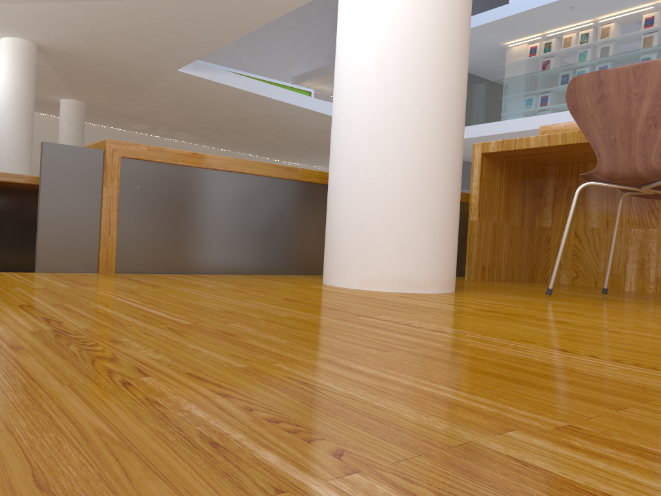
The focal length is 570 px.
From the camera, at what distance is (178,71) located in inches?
336

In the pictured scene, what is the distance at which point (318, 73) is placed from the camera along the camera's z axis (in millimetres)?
14102

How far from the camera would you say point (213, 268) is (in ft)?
6.54

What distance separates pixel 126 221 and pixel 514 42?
10.7 metres

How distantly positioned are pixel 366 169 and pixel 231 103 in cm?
880

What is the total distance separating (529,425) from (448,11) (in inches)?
58.8

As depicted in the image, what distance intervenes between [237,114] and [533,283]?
29.5ft

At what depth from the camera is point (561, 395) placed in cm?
56

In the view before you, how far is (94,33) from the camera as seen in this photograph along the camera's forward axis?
7.12 meters

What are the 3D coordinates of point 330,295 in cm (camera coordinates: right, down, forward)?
(0, 12, 146)

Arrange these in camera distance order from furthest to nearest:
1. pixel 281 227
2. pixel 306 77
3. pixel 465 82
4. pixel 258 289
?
pixel 306 77
pixel 281 227
pixel 465 82
pixel 258 289

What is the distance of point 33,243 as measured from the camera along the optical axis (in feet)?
12.8

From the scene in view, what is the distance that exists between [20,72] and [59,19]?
1.07m

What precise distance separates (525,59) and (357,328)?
1121cm

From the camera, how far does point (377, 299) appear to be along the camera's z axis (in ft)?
4.62

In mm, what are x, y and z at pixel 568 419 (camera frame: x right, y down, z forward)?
(200, 144, 482)

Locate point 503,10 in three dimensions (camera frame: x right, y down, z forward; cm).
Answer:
(299, -411, 989)

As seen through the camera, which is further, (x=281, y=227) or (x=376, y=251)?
(x=281, y=227)

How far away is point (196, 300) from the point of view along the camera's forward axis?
1.18m

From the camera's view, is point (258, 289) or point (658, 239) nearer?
point (258, 289)

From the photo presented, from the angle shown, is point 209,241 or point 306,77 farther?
point 306,77

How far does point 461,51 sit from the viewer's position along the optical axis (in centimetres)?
173

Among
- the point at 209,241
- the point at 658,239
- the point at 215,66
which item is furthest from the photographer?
the point at 215,66
